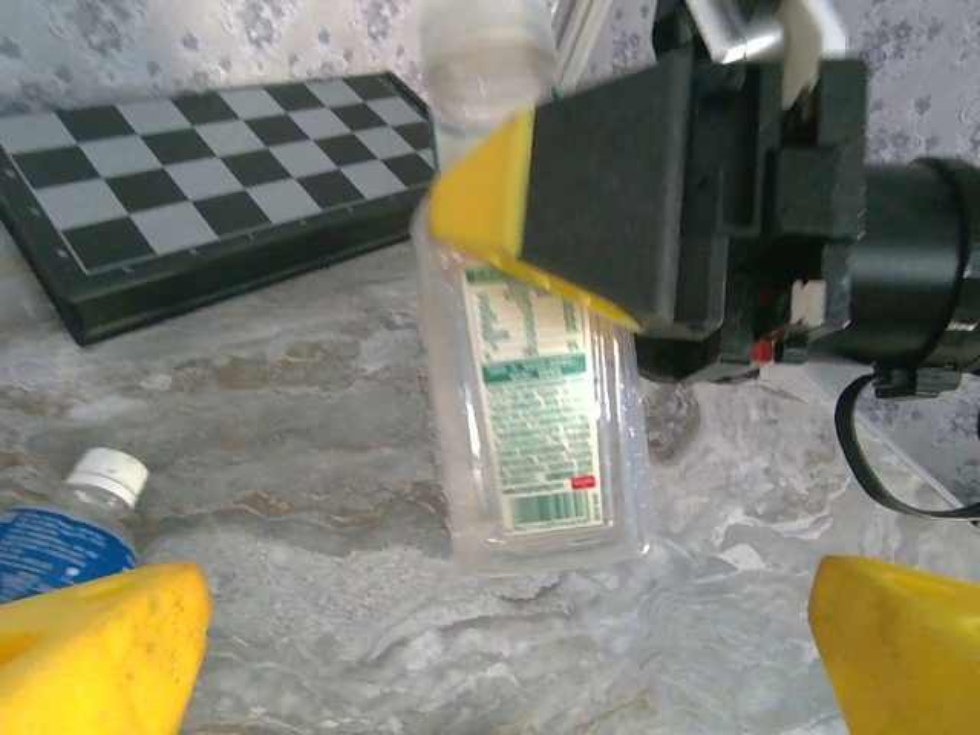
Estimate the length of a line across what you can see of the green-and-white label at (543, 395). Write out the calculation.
Physical span ≈ 2.8 cm
Endpoints: (485, 402), (594, 389)
Span in pixels = sqrt((594 - 485)^2 + (402 - 389)^2) = 110 px
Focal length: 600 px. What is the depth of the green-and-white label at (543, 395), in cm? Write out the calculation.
Depth = focal length * physical span / span in pixels = 600 * 2.8 / 110 = 15.3 cm
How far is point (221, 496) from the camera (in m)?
0.336
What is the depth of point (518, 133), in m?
0.135
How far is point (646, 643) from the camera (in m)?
0.357
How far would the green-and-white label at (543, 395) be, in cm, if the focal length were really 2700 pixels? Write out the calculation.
Depth = focal length * physical span / span in pixels = 2700 * 2.8 / 110 = 68.7 cm
